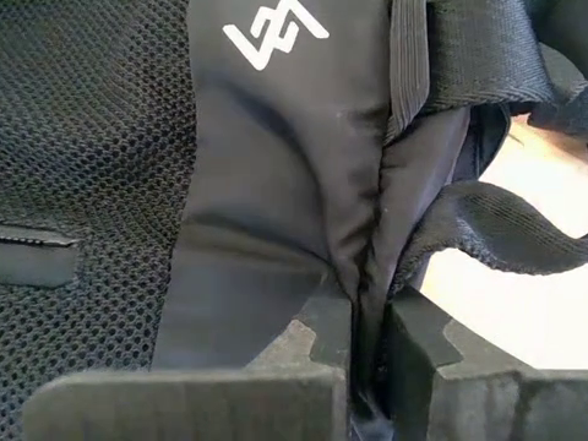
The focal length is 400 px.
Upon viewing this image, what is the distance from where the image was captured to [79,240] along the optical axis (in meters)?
0.14

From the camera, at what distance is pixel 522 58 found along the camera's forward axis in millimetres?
93

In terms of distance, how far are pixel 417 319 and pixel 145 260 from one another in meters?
0.10

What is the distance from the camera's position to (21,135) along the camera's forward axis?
0.496 feet

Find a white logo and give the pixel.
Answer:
[277, 34]

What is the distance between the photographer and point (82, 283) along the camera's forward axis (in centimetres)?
13.7

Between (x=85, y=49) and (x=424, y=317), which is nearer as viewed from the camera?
(x=424, y=317)

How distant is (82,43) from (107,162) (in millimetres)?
56

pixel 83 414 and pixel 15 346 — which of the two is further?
pixel 15 346

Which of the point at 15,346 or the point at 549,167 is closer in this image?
the point at 15,346

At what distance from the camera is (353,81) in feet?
0.35

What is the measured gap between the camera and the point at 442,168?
8.9 centimetres

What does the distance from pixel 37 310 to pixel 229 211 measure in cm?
7.3

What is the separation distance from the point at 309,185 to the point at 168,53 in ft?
0.28

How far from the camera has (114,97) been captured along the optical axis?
0.15 meters

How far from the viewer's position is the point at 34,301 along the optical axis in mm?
138

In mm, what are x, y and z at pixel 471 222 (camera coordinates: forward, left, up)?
(87, -41, 0)

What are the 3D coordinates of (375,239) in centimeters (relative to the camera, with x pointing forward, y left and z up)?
(9.0, -1.9, -0.4)
